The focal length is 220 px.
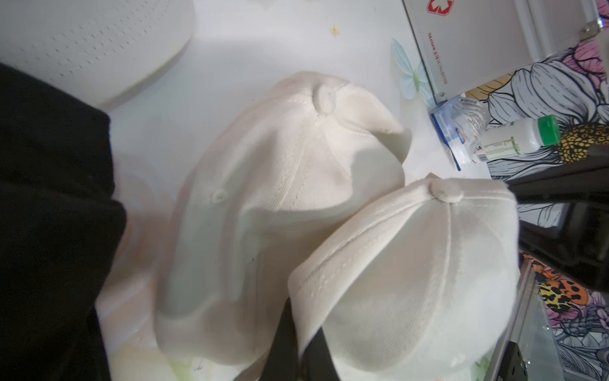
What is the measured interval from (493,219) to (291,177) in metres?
0.083

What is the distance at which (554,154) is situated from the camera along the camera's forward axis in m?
0.424

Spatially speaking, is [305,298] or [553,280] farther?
[553,280]

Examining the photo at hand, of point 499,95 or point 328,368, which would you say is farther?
point 499,95

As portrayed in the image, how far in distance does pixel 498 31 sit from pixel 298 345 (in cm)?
39.6

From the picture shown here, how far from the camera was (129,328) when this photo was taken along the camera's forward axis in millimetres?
125

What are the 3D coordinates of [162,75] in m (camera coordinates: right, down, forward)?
(-0.096, -0.073, 0.148)

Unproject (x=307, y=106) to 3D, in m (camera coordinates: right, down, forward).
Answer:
(0.001, -0.038, 0.106)

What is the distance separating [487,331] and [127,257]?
6.90 inches

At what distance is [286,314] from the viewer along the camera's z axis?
83 millimetres

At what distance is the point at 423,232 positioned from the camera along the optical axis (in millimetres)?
90

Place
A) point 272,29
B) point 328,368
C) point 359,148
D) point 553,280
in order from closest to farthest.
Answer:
point 328,368 < point 359,148 < point 272,29 < point 553,280

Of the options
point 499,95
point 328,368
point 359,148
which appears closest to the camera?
point 328,368

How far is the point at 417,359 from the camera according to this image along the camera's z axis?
0.080m

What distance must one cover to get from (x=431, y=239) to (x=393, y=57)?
0.988 feet

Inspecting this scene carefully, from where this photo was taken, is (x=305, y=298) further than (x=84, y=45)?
No

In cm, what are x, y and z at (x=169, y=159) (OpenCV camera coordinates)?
(-8.8, -1.9, 14.4)

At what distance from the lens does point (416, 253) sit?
0.287 feet

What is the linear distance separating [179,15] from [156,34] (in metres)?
0.024

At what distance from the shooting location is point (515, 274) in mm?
91

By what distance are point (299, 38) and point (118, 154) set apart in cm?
18.2

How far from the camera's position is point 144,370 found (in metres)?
0.127

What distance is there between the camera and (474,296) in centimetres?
8.3
